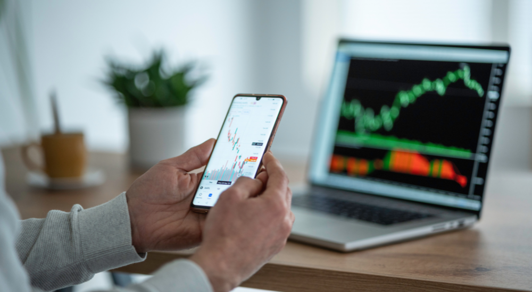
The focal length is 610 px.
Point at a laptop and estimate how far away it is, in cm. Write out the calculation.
Location: (400, 143)
Endpoints: (322, 245), (475, 46)
Apparent size = √((475 − 322)² + (245 − 46)²) = 251 px
Real size ≈ 38.6 cm
Depth = focal length × real size ÷ apparent size = 610 × 38.6 ÷ 251 = 93.8 cm
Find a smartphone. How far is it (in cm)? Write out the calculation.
Location: (239, 145)
Endpoints: (198, 211), (271, 95)
Apparent size = √((271 − 198)² + (211 − 95)²) = 137 px
Real size ≈ 17.2 cm
Depth = focal length × real size ÷ apparent size = 610 × 17.2 ÷ 137 = 76.6 cm
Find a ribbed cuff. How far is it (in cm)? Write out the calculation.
Location: (107, 236)
Endpoints: (106, 203), (108, 269)
Apparent size = √((108 − 106)² + (269 − 203)²) = 66 px
Real size ≈ 7.7 cm
Depth = focal length × real size ÷ apparent size = 610 × 7.7 ÷ 66 = 71.2 cm
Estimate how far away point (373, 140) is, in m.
0.993
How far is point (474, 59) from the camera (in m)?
0.899
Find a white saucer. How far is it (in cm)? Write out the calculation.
Location: (66, 181)
Endpoints: (26, 180), (105, 179)
Apparent size = √((105 − 26)² + (180 − 179)²) = 79 px
Real size ≈ 13.9 cm
Depth = focal length × real size ÷ apparent size = 610 × 13.9 ÷ 79 = 107.3 cm
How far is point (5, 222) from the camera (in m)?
0.572
